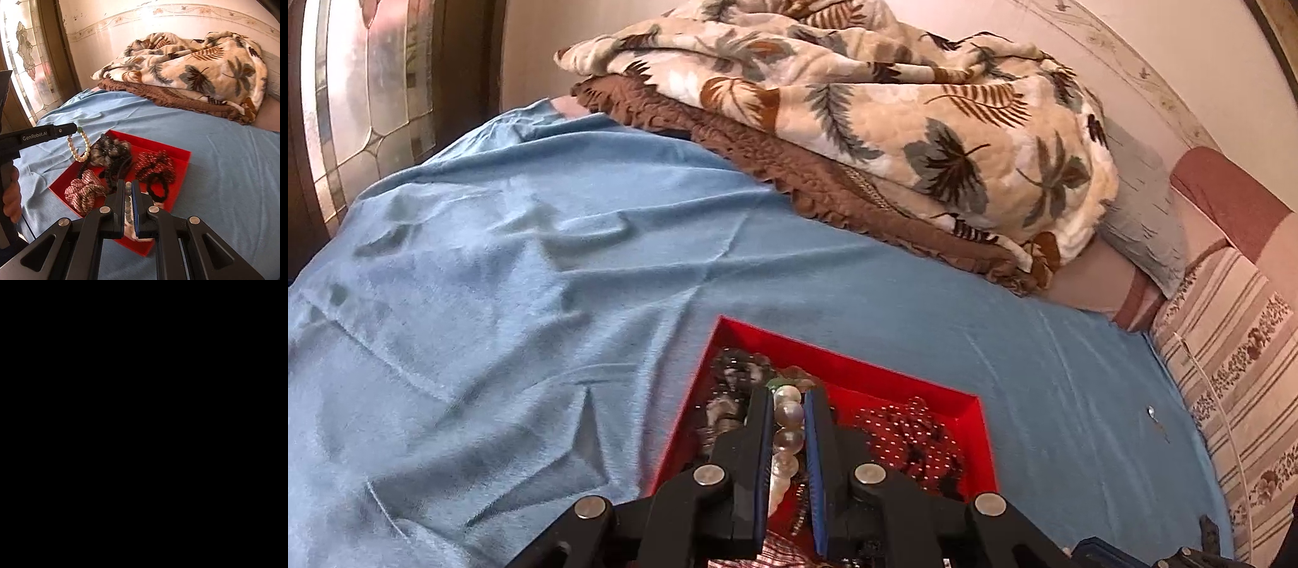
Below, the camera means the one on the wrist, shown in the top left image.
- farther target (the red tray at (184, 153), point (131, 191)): red tray at (184, 153)
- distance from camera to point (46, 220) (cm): 18.5
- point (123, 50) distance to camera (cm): 71.9
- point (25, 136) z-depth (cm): 9.1
